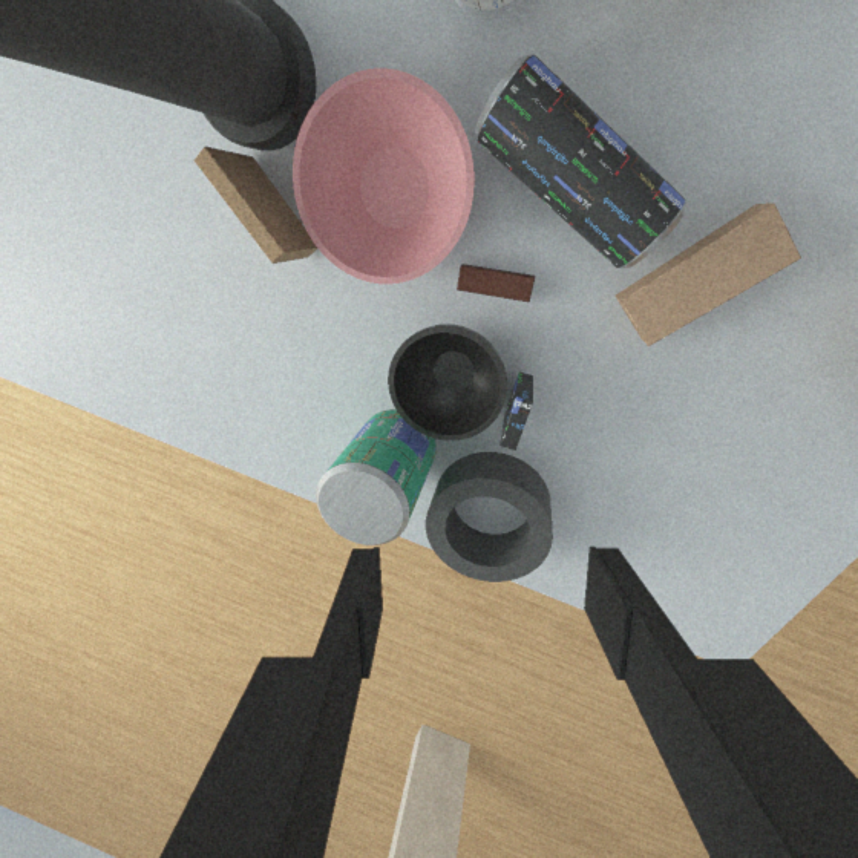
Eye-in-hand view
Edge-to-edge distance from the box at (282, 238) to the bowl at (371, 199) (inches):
0.6
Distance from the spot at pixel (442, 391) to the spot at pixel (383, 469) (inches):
4.1
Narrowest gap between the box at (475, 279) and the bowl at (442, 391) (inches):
1.0
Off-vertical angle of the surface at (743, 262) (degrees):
90
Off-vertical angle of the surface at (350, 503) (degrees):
90
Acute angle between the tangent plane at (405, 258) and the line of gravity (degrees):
42
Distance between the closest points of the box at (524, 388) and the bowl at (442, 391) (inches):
0.2
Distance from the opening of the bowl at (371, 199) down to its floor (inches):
1.4
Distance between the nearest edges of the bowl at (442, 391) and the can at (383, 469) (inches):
0.3
